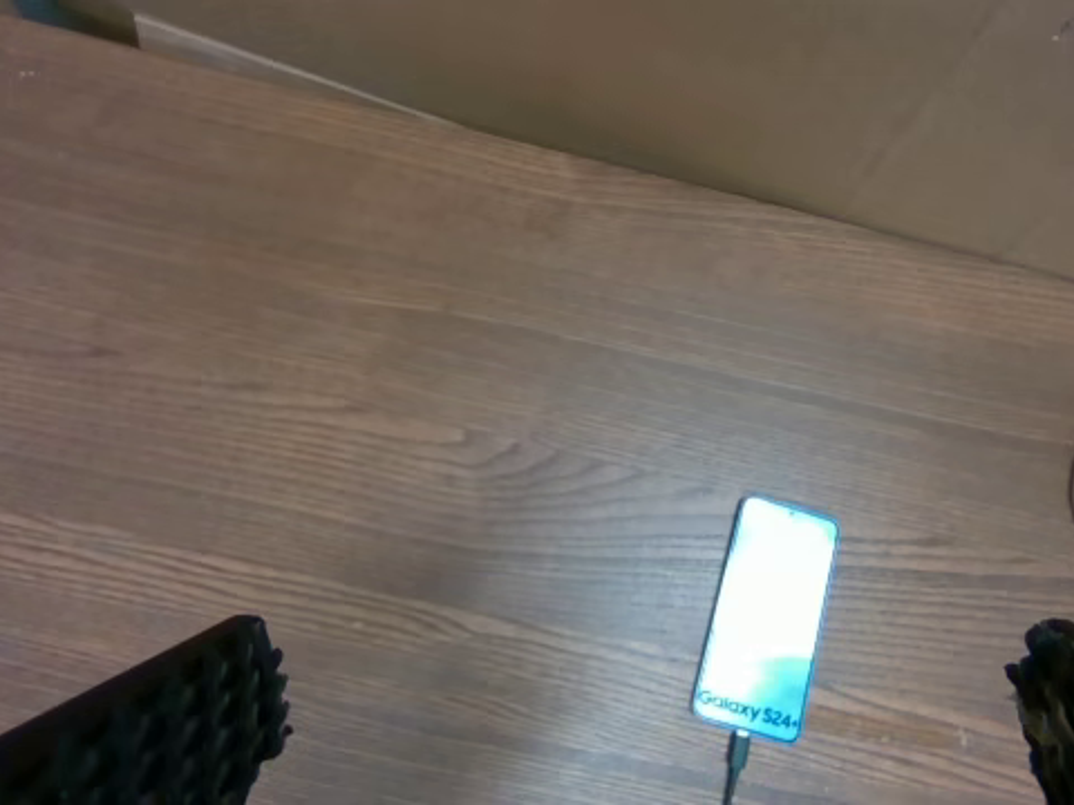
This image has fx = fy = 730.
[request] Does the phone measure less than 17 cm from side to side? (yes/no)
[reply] Yes.
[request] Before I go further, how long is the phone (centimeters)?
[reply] Roughly 16 cm.
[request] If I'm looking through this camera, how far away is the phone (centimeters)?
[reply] I'd estimate 51 cm.
